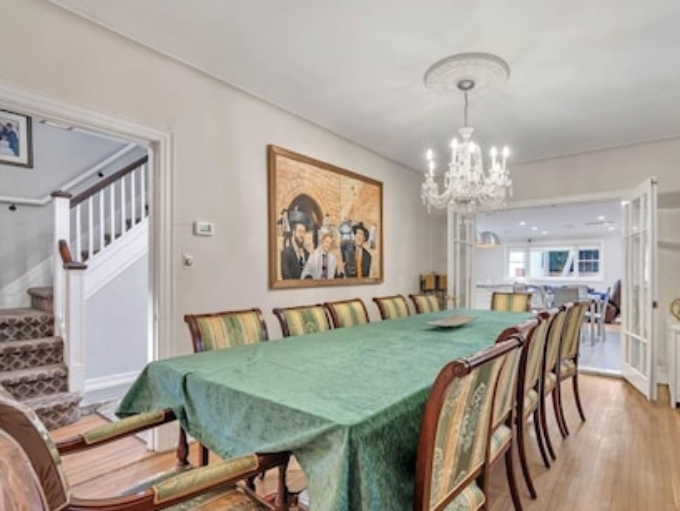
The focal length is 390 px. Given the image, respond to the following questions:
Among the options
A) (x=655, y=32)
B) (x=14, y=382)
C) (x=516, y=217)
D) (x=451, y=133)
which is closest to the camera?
(x=655, y=32)

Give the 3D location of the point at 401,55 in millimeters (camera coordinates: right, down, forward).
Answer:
(427, -1285, 2598)

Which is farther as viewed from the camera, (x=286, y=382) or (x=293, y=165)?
(x=293, y=165)

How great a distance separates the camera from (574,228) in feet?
30.2

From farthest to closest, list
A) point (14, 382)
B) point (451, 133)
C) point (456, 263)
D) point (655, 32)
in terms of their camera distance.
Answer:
point (456, 263) → point (451, 133) → point (14, 382) → point (655, 32)

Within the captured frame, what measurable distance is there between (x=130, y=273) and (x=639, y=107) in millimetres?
4955

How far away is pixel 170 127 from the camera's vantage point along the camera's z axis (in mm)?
2845

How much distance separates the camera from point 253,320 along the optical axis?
2.59m

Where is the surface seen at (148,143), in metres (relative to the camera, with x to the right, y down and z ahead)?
(-1.20, -0.70, 2.79)

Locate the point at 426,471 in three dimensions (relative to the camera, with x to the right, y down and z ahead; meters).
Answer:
(0.24, 0.59, 1.00)

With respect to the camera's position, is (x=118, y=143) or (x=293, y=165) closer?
(x=293, y=165)

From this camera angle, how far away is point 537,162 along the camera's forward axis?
15.4ft

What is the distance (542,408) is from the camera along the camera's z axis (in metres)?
2.33

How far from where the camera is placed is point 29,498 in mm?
896

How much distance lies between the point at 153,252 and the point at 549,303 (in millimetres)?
6732

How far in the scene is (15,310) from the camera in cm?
409

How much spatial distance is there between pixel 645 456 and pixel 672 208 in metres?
2.79

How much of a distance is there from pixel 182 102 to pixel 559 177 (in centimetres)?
408

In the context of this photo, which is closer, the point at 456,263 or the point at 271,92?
the point at 271,92

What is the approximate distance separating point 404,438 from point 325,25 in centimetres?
224

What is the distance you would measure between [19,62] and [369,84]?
200 cm

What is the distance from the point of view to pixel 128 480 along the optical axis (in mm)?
2406

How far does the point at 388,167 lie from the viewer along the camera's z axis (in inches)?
192
